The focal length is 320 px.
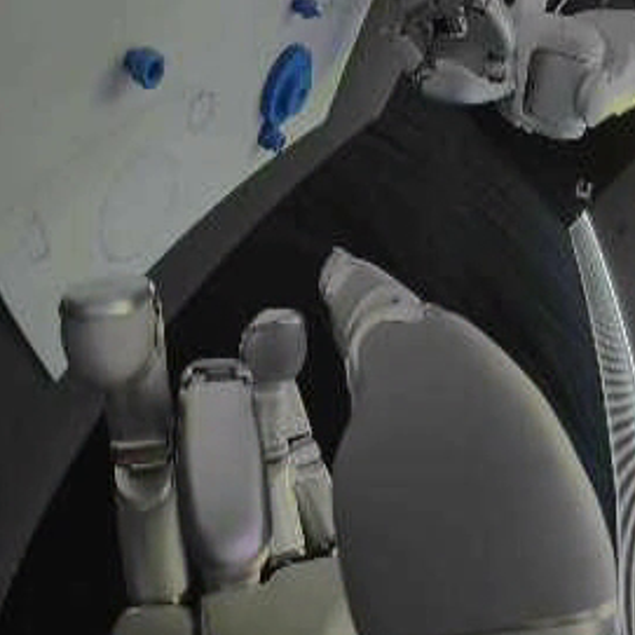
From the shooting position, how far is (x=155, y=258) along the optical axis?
0.758 ft

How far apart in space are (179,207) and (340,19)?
0.696 ft

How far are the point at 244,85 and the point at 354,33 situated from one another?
0.624ft

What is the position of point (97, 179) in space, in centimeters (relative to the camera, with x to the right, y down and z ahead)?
(-11.2, -5.9, 13.8)

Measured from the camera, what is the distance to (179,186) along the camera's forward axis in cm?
21.1

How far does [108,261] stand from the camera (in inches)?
7.06

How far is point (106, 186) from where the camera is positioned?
0.15 m

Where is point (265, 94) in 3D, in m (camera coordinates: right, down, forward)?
(-0.044, -0.144, 0.236)

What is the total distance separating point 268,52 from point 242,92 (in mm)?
30

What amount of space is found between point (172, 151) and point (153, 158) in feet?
0.05

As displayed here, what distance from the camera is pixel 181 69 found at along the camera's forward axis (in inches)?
5.84

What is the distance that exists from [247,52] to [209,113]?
4.1 cm

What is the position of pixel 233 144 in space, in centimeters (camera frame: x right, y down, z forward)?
(-7.0, -11.4, 24.5)

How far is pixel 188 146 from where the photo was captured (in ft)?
0.64

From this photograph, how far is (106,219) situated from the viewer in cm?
15.9

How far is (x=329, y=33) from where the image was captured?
10.49 inches

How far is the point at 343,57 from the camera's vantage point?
1.098ft
